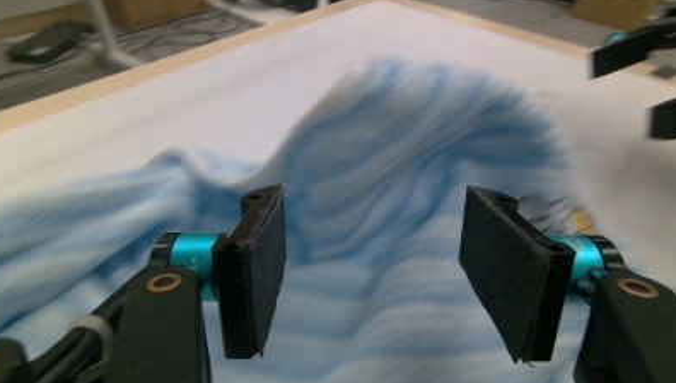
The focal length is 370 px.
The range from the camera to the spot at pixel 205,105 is 32.6 cm.
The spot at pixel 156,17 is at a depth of 213.5 cm.
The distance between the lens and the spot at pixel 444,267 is 20.1 cm.
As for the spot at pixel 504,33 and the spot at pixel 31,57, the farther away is the spot at pixel 31,57.
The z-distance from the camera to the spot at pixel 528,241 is 7.5 cm.
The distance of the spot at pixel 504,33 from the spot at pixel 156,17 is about 221.4 cm.
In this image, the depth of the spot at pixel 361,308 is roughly 18.9 cm.
